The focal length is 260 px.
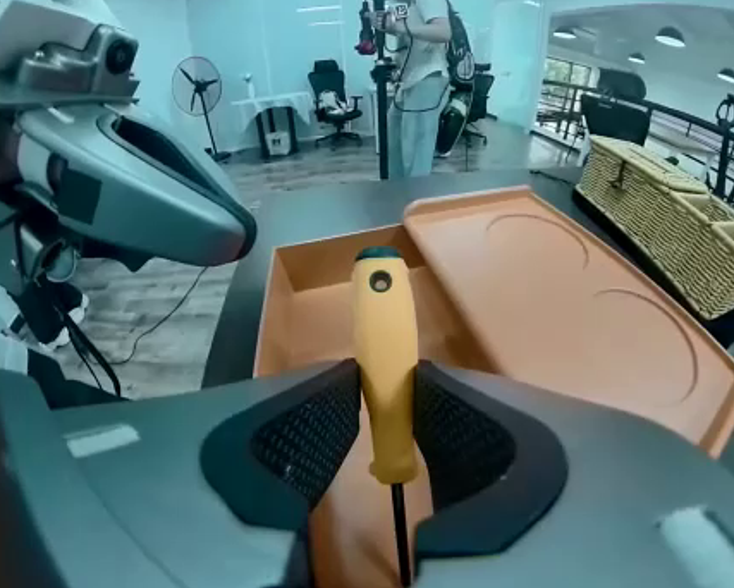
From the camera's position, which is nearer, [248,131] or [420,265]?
[420,265]

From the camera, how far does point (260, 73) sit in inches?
97.91

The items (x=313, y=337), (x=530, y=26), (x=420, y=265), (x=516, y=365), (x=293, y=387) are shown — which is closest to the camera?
(x=293, y=387)

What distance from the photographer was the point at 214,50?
2194mm

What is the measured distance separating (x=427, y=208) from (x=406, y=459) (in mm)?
181

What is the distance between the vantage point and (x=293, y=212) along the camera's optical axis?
367mm

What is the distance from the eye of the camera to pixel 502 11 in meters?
2.011

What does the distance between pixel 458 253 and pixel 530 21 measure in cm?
482.6

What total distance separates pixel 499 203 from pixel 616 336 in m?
0.155

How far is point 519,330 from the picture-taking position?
0.423 ft

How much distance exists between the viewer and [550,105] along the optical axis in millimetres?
2883

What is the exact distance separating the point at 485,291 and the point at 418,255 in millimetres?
103

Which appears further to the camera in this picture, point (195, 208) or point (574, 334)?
point (574, 334)

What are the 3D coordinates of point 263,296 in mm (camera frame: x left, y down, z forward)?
(103, 5, 255)

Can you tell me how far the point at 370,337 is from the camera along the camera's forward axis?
0.346ft

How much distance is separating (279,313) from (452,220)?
161 mm

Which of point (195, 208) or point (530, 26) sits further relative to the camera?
point (530, 26)

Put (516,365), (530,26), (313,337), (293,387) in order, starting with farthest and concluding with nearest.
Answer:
(530,26) > (313,337) > (516,365) > (293,387)

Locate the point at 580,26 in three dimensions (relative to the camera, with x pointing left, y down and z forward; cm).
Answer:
(-331.2, -399.4, 182.5)

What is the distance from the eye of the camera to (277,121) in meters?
2.672

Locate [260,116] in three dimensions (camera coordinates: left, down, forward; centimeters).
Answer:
(135.0, -206.7, 254.6)

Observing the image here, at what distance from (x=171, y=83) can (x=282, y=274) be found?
411.0 centimetres

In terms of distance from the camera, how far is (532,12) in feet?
6.161
